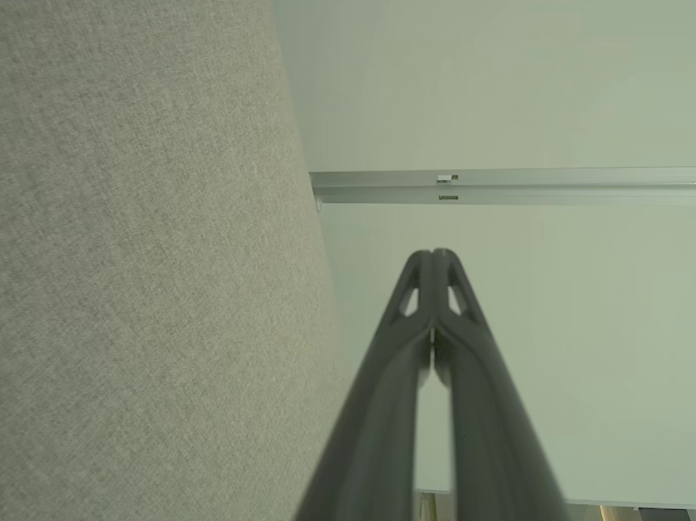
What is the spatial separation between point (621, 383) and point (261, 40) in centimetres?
92.3

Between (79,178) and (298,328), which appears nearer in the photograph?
(79,178)

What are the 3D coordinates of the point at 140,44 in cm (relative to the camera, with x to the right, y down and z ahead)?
(-9.1, -9.6, 19.5)

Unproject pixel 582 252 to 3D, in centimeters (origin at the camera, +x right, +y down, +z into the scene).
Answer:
(41.8, -1.2, 68.4)

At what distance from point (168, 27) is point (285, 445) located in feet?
0.973

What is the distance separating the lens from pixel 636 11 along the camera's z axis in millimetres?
464

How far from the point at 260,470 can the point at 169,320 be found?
150 mm

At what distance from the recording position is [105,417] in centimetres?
18.6

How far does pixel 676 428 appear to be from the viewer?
2.748 ft

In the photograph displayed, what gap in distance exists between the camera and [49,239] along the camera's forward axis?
0.527ft

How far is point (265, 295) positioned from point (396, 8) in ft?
1.471

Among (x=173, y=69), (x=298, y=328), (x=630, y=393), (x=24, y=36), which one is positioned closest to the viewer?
(x=24, y=36)

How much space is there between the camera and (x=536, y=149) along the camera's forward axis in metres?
0.598

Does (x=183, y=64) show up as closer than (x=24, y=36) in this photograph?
No

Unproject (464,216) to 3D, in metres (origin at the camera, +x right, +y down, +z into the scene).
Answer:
(0.206, -0.076, 0.705)

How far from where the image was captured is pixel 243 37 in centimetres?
28.3

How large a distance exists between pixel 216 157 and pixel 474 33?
1.473 ft

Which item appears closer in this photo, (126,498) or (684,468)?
(126,498)

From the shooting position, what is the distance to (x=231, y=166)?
0.268 meters

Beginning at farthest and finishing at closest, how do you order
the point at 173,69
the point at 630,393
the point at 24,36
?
the point at 630,393
the point at 173,69
the point at 24,36

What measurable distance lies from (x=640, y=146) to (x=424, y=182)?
34.1cm

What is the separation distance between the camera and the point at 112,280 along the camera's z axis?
187 mm

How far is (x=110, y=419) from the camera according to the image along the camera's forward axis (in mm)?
188
